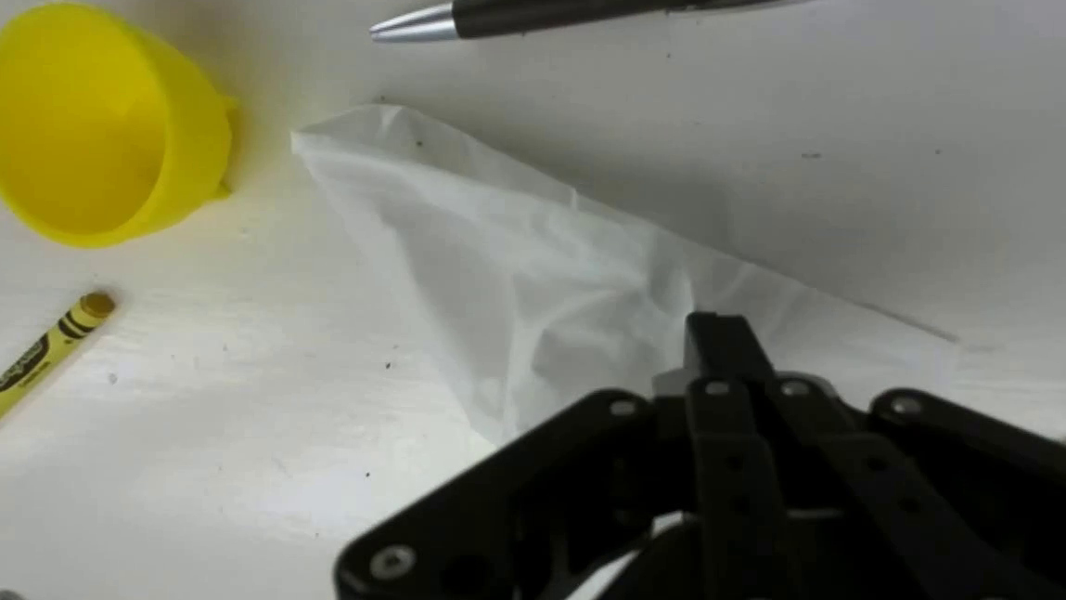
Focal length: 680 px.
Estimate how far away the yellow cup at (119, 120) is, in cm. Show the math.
Real span ≈ 5.5 cm
Edge pixels: (119, 17), (119, 243)
Span in the image = 243 - 17 = 226 px
Depth = focal length · real span / span in the image = 680 · 5.5 / 226 = 16.5 cm
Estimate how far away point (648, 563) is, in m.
0.088
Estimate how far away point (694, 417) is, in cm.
11.8
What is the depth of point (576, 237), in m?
0.178
